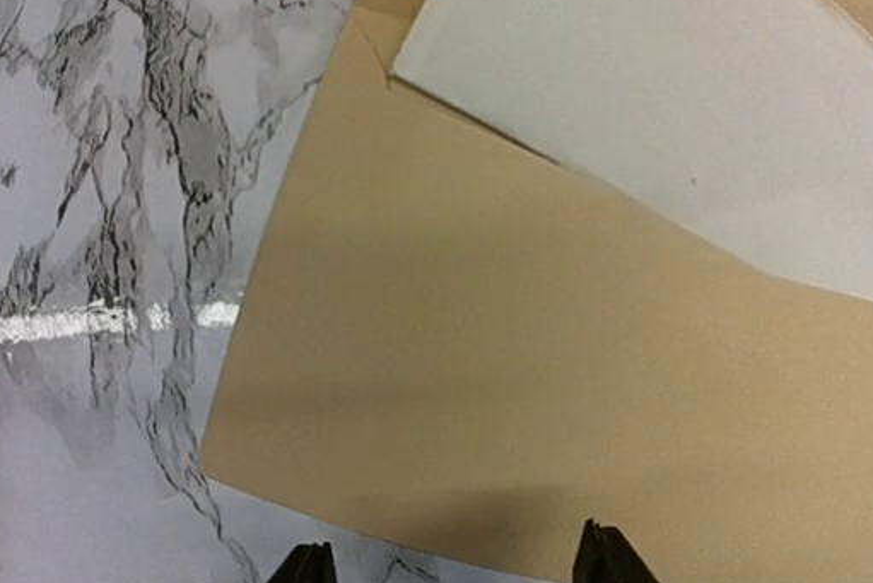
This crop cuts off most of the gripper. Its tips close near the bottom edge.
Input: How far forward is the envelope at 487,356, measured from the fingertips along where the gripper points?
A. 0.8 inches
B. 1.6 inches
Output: B.
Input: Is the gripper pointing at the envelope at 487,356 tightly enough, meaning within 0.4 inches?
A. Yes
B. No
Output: B.
